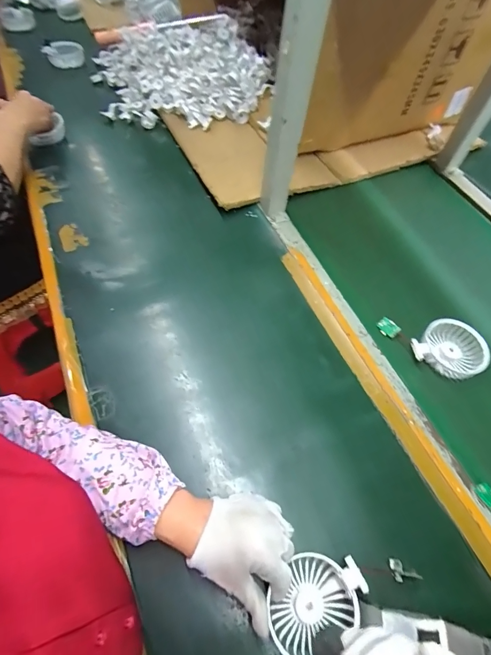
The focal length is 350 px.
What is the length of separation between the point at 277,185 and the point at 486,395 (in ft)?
2.23

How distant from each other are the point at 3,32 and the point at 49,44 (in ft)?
0.39

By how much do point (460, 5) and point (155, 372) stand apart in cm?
80.9

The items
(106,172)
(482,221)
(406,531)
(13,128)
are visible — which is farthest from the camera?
(482,221)

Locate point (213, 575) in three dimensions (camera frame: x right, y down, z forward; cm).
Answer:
(-3.1, 24.1, 33.9)

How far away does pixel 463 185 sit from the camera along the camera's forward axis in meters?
0.78

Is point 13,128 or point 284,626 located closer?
point 284,626

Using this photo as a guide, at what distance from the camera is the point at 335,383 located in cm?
50.6

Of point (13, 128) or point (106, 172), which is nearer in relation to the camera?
point (13, 128)

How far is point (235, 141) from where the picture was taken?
31.70 inches

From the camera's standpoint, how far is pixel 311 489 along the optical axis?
0.43 metres

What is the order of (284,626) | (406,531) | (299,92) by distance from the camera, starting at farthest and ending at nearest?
(299,92) > (406,531) > (284,626)

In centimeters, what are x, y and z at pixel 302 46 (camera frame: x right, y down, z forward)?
(7.3, -35.9, 44.5)

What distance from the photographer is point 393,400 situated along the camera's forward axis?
489 millimetres

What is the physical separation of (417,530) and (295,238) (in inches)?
19.29

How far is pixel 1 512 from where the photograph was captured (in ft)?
0.77

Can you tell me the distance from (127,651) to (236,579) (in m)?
0.10

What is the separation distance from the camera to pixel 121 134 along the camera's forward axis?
0.77 meters

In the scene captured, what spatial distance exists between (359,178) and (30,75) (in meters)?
0.78

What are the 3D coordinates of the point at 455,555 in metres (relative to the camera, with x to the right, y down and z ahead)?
(0.236, 0.256, 0.391)

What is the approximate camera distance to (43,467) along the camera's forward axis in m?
0.29

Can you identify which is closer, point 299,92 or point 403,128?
point 299,92

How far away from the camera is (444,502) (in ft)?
1.39
